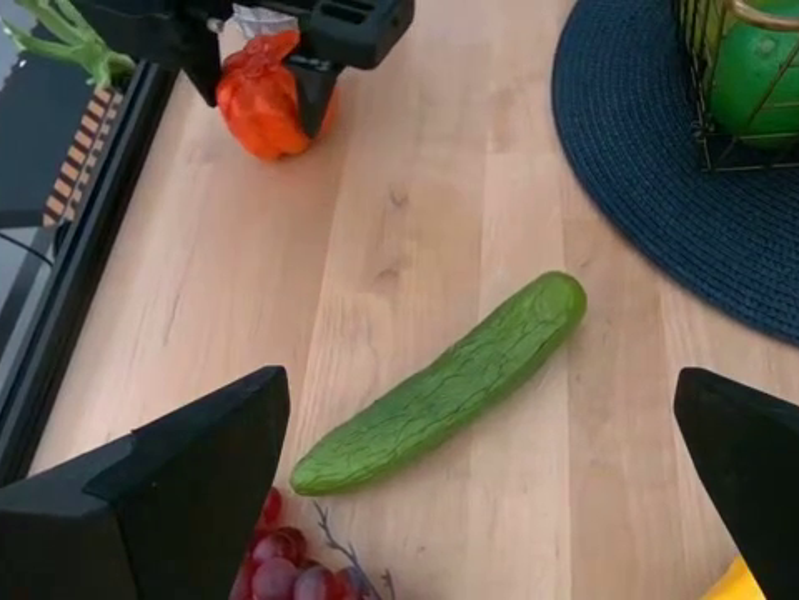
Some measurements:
Suppose the fruit at pixel (754, 49) and a cup placed at the exact middle of the image trade positions. Which way does the fruit at pixel (754, 49) travel, left or right?
A. left
B. right
=> A
If the camera panned right, would the fruit at pixel (754, 49)'s distance from the centre of the view grow?
A. no
B. yes
=> A
